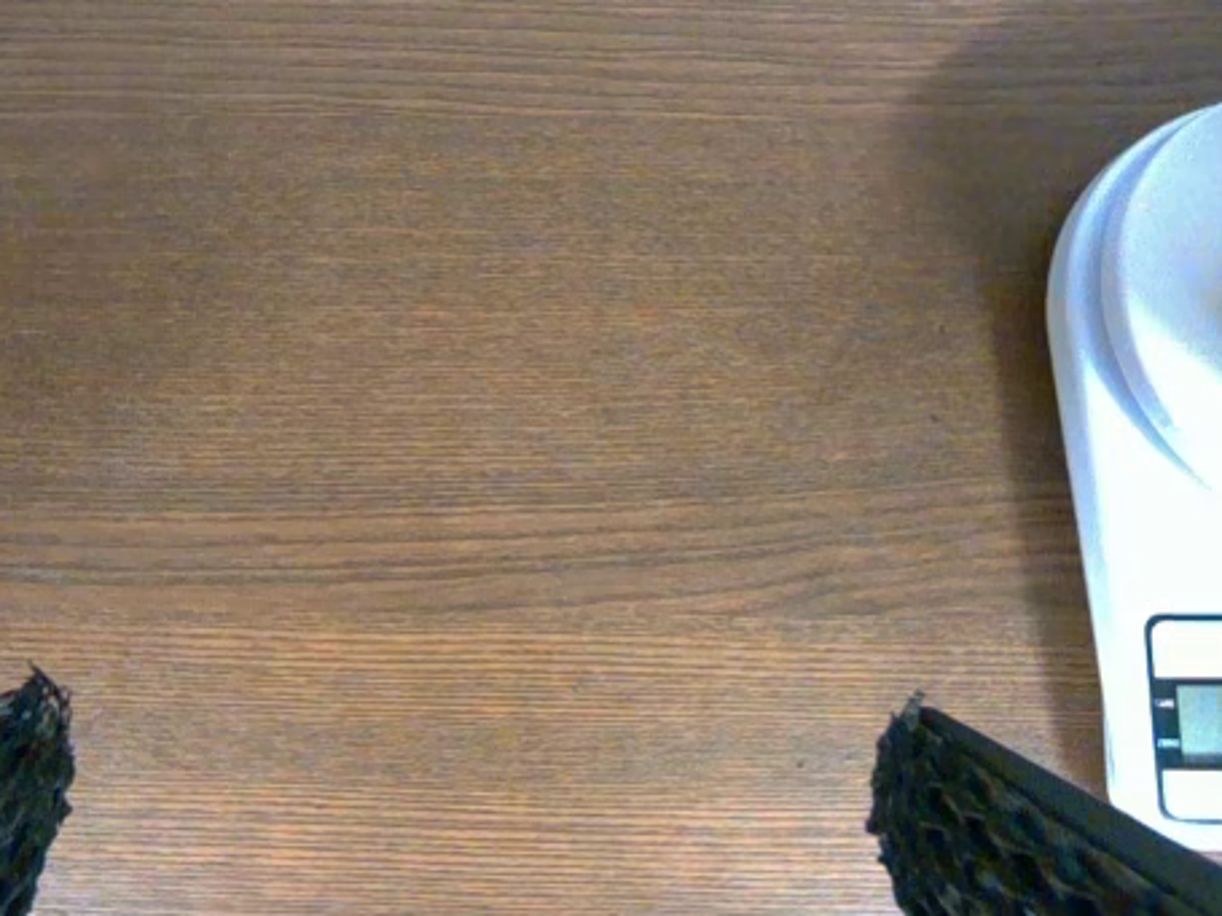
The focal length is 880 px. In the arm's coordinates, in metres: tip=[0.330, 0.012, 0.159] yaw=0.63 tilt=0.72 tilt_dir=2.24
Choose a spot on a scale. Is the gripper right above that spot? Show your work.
Scale: pixel (1204, 474)
Where the gripper would land: (503, 703)
Error right in the picture ≈ 0.197 m
Error up in the picture ≈ 0.063 m
Picture right, in the arm's axes = (cos(yaw), sin(yaw)) = (cos(0.63), sin(0.63)) = (0.808, 0.589)
Picture up, in the arm's axes = (-sin(yaw), cos(yaw)) = (-0.589, 0.808)
Move = error right × picture right + error up × picture up = 0.197 × (0.808, 0.589) + 0.063 × (-0.589, 0.808) = (0.122, 0.167) m
Goal = tip + move = (0.330, 0.012) + (0.122, 0.167) = (0.452, 0.179) m
Length of the move = √(0.122² + 0.167²) = 0.207 m
Lined up (within 0.02 m)? 0.207 ≥ 0.02, so no
